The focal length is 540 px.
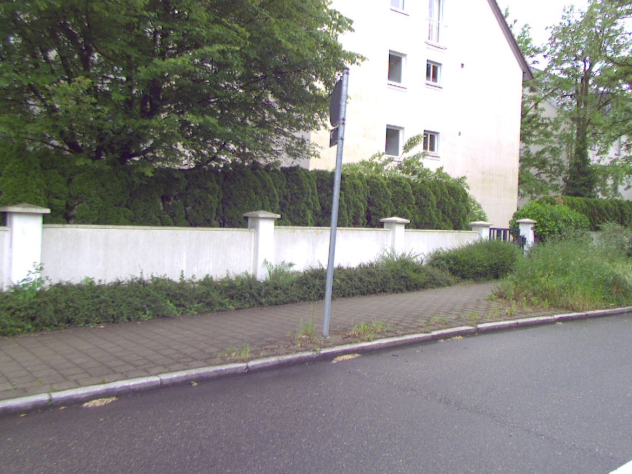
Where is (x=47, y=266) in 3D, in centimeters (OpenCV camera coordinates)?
(-367, 39, 729)

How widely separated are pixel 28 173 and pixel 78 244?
1.17 metres

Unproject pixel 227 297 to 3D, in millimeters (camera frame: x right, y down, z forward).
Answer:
(-1402, 919, 8520)

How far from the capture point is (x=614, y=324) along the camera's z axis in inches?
325

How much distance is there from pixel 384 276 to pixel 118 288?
5223 millimetres

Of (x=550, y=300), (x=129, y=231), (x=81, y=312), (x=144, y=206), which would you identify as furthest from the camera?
(x=550, y=300)

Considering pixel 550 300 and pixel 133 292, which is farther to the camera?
pixel 550 300

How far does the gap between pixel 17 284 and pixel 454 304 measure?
6547mm

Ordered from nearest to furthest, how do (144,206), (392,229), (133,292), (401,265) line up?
1. (133,292)
2. (144,206)
3. (401,265)
4. (392,229)

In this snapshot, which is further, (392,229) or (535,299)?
(392,229)

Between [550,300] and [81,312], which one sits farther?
[550,300]

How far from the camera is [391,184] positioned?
13.2 metres

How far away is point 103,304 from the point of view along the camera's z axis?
23.0ft

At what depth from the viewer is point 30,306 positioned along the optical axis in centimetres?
646

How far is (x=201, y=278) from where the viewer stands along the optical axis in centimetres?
892

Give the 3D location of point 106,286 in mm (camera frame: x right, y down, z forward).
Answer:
(-2975, 673, 7583)

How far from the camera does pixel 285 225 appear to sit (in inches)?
399

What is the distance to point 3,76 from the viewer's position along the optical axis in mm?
6864

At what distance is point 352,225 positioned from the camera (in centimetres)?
1193

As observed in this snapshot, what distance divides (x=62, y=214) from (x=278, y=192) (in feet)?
12.5

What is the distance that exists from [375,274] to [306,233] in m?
1.59

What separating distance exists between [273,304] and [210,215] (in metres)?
1.91

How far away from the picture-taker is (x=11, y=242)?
6957 mm
